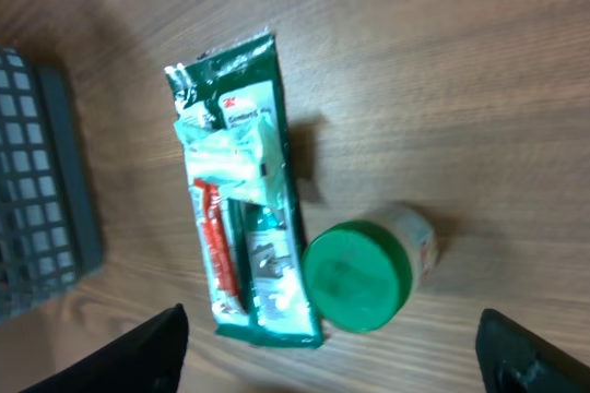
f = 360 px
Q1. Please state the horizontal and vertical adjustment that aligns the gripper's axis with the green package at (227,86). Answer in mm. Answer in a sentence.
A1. Shift 101 mm to the left and 26 mm up.

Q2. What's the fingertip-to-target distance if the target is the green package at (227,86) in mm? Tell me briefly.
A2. About 295 mm.

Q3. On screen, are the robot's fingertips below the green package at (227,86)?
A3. Yes.

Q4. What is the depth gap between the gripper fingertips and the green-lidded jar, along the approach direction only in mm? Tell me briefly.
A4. Estimated 95 mm.

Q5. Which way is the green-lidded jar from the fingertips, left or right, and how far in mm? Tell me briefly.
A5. Probably 20 mm to the right.

